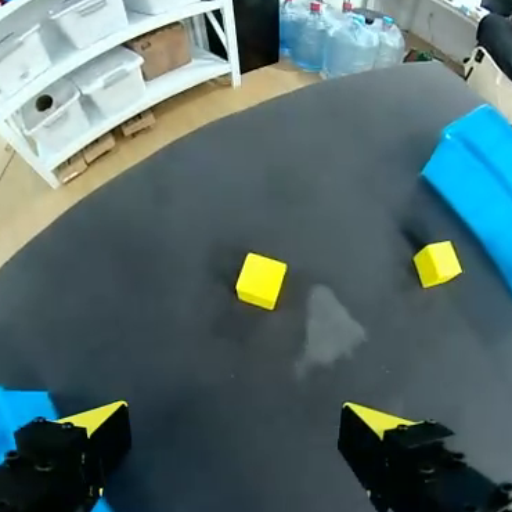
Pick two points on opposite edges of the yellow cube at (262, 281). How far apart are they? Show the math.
Real size ~ 3.1 cm
Endpoints: (239, 274), (280, 287)
Apparent size = sqrt((280 - 239)**2 + (287 - 274)**2) = 43 px
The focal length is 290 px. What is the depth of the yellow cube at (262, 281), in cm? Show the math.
Distance = focal length * real size / apparent size = 290 * 3.1 / 43 = 20.9 cm
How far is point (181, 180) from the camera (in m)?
0.273
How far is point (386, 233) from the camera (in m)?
0.244
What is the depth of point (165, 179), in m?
0.275
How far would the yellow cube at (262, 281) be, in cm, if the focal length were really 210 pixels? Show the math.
Distance = focal length * real size / apparent size = 210 * 3.1 / 43 = 15.1 cm
